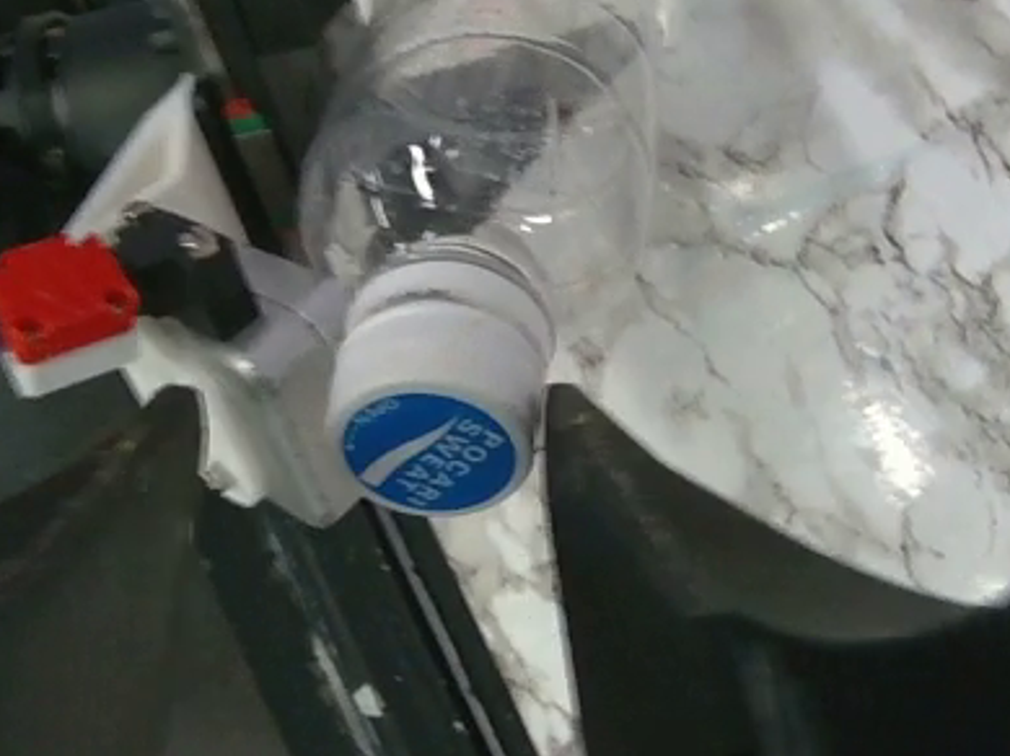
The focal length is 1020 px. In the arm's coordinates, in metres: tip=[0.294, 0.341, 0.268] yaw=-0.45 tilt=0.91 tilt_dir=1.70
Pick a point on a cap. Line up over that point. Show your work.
Cap: pixel (431, 433)
Where the gripper would land: (372, 403)
Gap right in the picture ≈ 0.017 m
Gap up in the picture ≈ 0.000 m
Picture right, in the arm's axes = (cos(yaw), sin(yaw)) = (cos(-0.45), sin(-0.45)) = (0.900, -0.435)
Picture up, in the arm's axes = (-sin(yaw), cos(yaw)) = (0.435, 0.900)
Move = gap right * picture right + gap up * picture up = 0.017 * (0.900, -0.435) + 0.000 * (0.435, 0.900) = (0.015, -0.007) m
Goal = tip + move = (0.294, 0.341) + (0.015, -0.007) = (0.309, 0.334) m
Length of the move = sqrt(0.015^2 + (-0.007)^2) = 0.017 m
Lined up before moving (within 0.02 m)? 0.017 < 0.02, so yes
